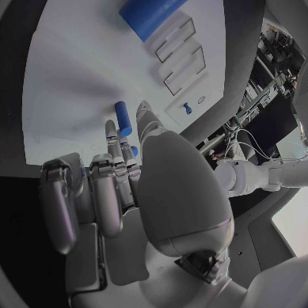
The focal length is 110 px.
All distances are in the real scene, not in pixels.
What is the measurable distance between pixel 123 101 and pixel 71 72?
7.9cm

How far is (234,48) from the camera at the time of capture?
142 millimetres

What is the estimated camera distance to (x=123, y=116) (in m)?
0.128

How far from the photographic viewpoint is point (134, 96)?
15.0 centimetres

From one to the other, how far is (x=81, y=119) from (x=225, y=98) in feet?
1.412

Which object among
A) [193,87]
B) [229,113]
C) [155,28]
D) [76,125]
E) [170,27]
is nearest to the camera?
[155,28]

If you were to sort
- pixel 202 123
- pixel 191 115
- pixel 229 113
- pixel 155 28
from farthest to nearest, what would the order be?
pixel 229 113
pixel 202 123
pixel 191 115
pixel 155 28

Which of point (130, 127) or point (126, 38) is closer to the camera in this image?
point (126, 38)

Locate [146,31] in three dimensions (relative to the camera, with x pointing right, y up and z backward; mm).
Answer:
(-6, 79, -63)

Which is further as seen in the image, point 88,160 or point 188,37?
point 88,160

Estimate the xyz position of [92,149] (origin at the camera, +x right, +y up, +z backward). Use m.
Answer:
(-0.126, 0.006, -0.197)

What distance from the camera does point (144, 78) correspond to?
0.135 m

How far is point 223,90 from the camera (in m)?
0.256

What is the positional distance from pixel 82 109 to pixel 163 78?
11.4 centimetres

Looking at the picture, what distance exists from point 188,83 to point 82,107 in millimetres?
182

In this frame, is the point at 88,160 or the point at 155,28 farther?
the point at 88,160

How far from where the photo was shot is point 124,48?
9.1cm

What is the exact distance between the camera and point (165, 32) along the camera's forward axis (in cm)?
9.0

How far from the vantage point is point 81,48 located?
0.223 ft

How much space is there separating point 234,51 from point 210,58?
3.39 inches

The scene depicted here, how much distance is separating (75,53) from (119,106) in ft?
0.249

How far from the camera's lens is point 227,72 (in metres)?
0.201

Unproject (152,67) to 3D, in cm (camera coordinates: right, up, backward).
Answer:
(-0.2, 9.4, -12.6)
